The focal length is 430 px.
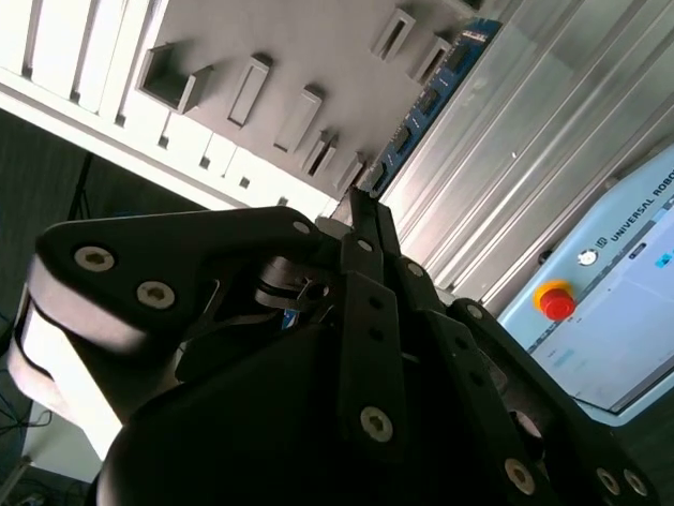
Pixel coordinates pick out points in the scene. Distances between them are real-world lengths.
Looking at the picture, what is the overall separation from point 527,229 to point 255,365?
15.48 inches

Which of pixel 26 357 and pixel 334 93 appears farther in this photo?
pixel 334 93

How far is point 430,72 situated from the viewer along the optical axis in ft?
1.036

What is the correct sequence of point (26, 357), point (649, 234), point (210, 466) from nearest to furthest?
1. point (210, 466)
2. point (26, 357)
3. point (649, 234)

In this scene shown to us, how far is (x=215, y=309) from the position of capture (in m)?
0.100

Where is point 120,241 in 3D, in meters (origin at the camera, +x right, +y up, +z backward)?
(-0.041, 0.002, -0.080)

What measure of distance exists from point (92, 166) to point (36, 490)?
1754mm

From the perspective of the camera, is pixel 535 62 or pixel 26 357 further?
pixel 535 62

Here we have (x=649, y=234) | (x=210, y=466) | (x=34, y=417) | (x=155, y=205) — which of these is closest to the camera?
(x=210, y=466)

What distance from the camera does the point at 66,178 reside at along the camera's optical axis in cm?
127.1

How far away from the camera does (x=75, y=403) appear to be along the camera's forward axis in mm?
75

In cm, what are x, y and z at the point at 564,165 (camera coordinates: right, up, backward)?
(20.3, 7.8, -37.7)

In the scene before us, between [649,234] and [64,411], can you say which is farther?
[649,234]

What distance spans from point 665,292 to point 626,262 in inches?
2.53

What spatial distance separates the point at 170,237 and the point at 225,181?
12.62 inches

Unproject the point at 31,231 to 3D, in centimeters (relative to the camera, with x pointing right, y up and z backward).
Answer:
(-101.3, 7.3, -138.6)

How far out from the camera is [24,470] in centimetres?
184.0

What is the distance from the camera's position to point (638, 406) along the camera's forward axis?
49.6cm

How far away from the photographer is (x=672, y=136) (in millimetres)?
356

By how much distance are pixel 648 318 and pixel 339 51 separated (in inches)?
15.73

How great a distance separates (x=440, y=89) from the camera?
0.170 m

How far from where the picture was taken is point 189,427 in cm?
6.0

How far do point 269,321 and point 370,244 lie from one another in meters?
0.038
